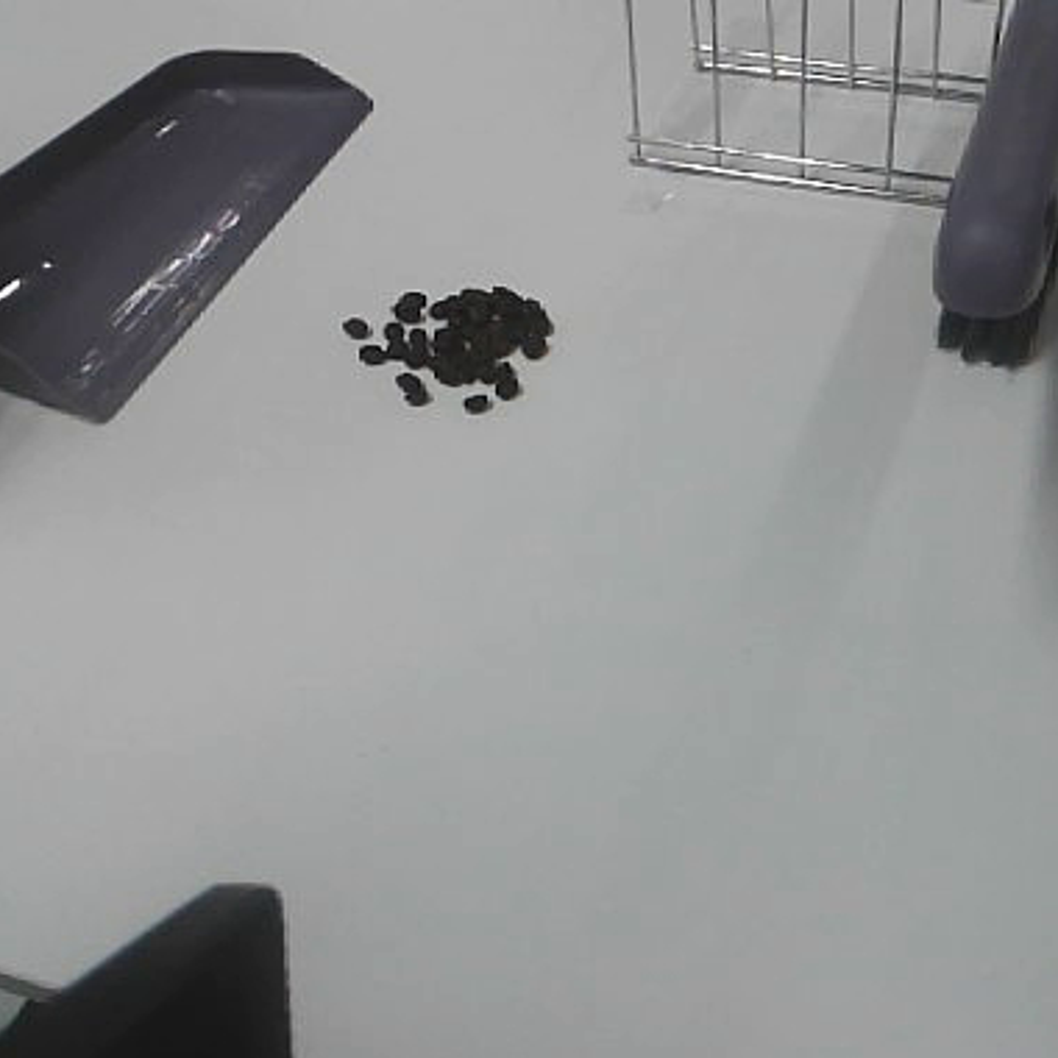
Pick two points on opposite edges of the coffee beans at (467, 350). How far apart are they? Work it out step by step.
Physical size ~ 7.2 cm
Edges: (357, 350), (549, 350)
Size in the image = 549 - 357 = 192 px
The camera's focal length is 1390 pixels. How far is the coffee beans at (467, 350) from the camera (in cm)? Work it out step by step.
Depth = focal length * physical size / size in the image = 1390 * 7.2 / 192 = 52.1 cm
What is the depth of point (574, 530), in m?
0.464
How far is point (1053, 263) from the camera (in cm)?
53.6
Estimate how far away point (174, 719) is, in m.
0.421
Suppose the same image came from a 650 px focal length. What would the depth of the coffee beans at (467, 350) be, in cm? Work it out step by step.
Depth = focal length * physical size / size in the image = 650 * 7.2 / 192 = 24.4 cm
